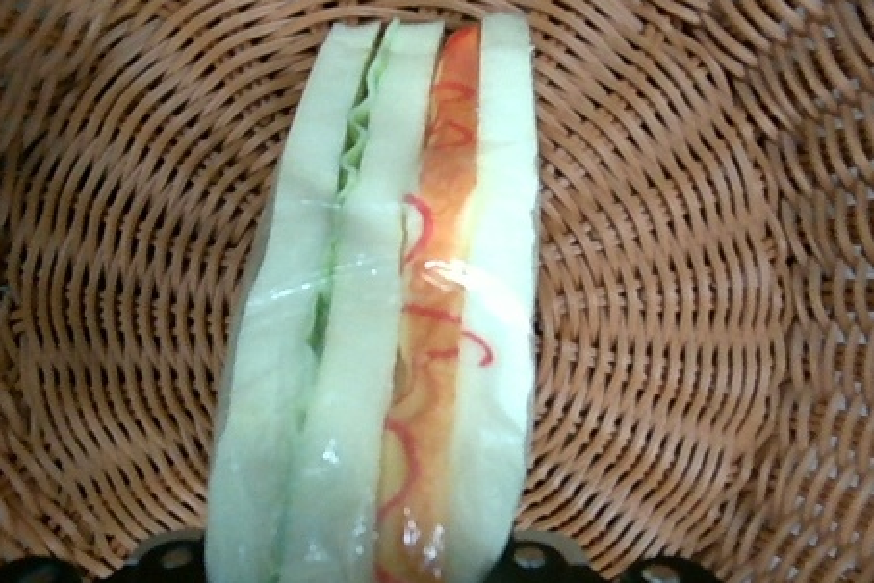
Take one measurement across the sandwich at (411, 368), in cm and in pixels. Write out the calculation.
Actual span: about 5.0 cm
Edge pixels: (233, 353), (534, 379)
Span in pixels = sqrt((534 - 233)^2 + (379 - 353)^2) = 302 px
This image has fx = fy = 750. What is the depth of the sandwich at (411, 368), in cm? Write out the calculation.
Distance from the camera = focal length * actual span / span in pixels = 750 * 5.0 / 302 = 12.4 cm
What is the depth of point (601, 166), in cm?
20.1
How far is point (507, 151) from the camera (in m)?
0.139
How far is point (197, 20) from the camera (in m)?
0.195
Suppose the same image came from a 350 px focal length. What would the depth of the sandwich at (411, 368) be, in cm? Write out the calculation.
Distance from the camera = focal length * actual span / span in pixels = 350 * 5.0 / 302 = 5.8 cm
